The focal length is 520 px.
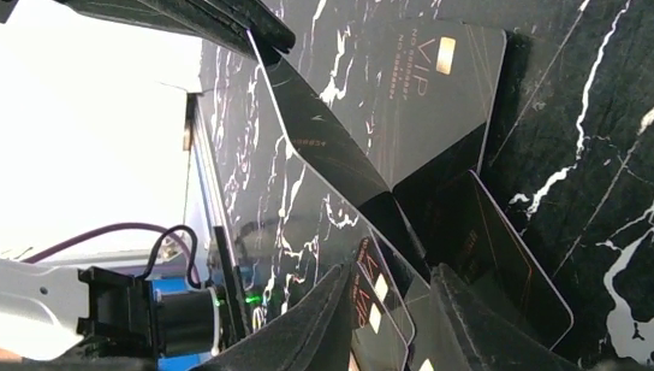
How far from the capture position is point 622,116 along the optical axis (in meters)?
0.109

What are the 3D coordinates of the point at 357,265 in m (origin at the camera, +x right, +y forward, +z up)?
(0.015, 0.243, -0.037)

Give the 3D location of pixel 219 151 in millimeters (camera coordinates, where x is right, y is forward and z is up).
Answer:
(-111, 574, 36)

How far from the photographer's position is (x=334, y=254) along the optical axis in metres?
0.270

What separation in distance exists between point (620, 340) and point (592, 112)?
5.3cm

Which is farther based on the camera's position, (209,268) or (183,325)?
(209,268)

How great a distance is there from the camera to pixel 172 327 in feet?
1.639

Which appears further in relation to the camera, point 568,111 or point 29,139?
point 29,139

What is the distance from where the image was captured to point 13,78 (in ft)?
2.107

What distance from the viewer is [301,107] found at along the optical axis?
6.11 inches

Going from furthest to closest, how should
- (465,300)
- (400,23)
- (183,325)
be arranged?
(183,325), (400,23), (465,300)

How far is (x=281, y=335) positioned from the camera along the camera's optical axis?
0.303 ft

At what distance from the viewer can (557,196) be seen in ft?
0.416

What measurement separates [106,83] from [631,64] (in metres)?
0.666

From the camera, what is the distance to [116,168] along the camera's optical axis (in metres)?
0.769

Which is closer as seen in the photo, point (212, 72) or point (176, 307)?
point (176, 307)

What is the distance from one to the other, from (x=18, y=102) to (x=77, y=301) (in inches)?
12.89

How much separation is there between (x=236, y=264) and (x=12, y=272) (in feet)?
0.577

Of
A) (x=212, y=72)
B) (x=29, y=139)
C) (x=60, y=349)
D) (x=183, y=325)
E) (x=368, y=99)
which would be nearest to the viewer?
(x=368, y=99)

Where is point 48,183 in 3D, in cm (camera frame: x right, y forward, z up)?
(-37.2, 75.8, 0.1)

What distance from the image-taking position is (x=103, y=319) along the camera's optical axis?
459mm

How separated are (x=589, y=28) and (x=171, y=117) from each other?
2.222 feet

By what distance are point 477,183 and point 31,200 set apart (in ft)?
2.498
